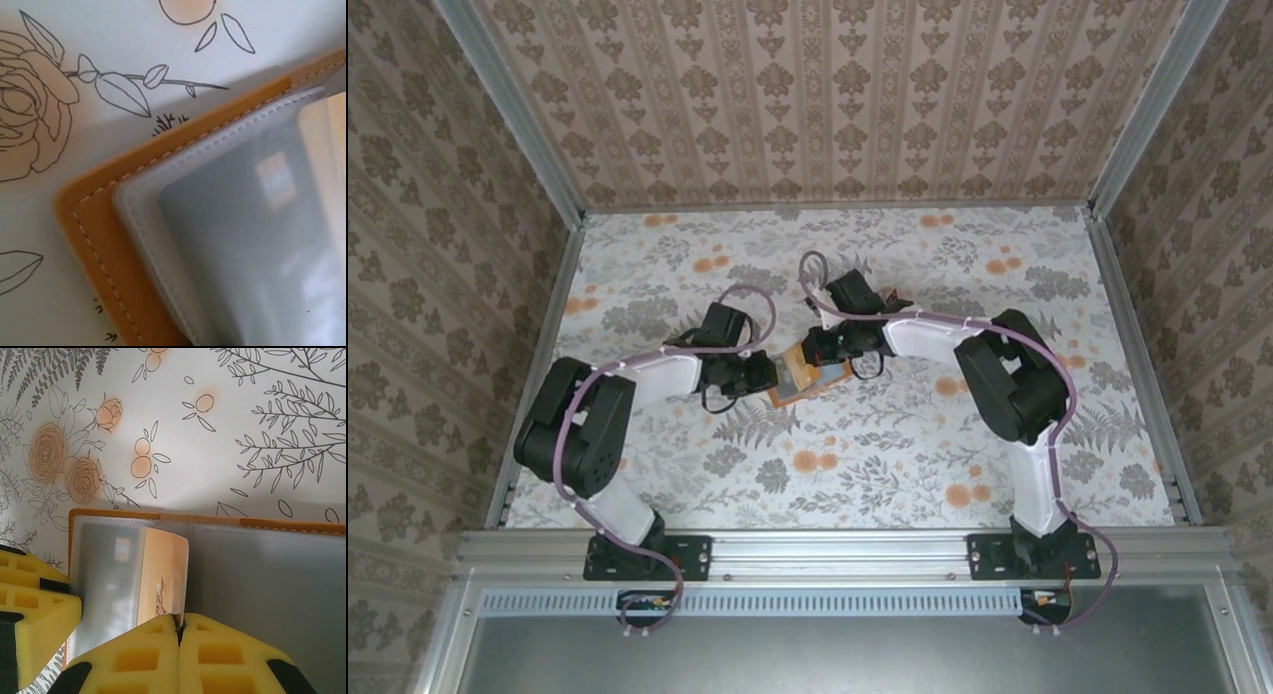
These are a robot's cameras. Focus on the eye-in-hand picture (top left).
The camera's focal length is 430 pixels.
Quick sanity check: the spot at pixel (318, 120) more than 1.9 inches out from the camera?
Yes
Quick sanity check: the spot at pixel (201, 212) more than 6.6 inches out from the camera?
No
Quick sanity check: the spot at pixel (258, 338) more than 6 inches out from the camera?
No
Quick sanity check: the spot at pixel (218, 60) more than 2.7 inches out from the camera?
Yes
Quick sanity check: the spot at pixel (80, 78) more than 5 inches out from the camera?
No
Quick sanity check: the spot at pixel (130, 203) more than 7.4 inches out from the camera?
No
